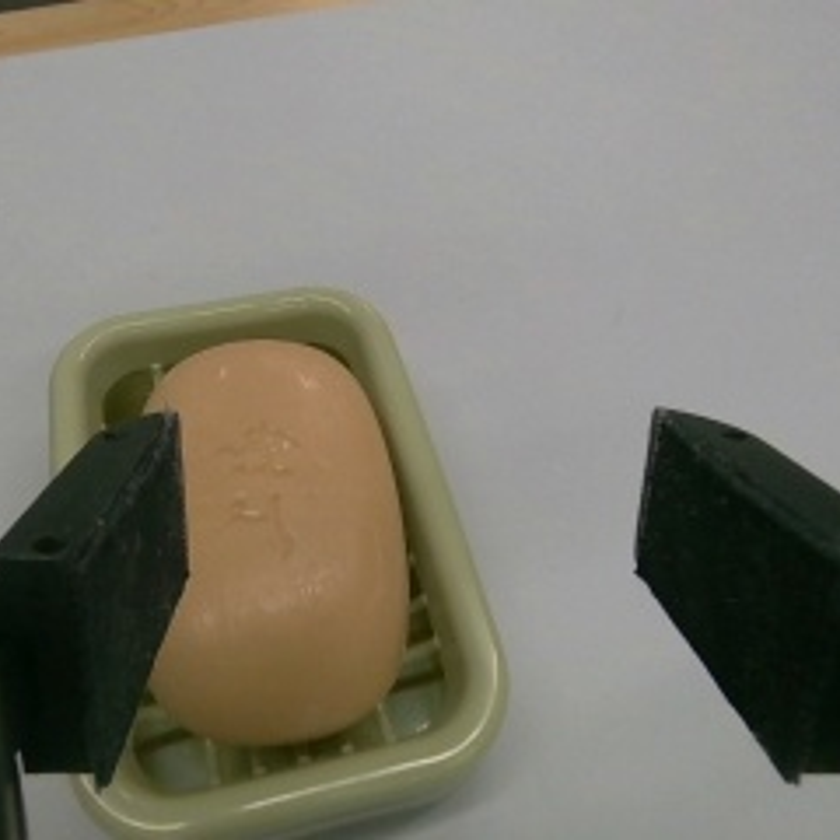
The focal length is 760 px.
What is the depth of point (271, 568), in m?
0.145
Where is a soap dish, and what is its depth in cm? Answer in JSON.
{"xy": [302, 803], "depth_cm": 13.5}
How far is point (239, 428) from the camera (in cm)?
16.3
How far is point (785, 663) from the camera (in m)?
0.071
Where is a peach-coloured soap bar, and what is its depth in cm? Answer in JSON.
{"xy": [278, 659], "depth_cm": 14.1}
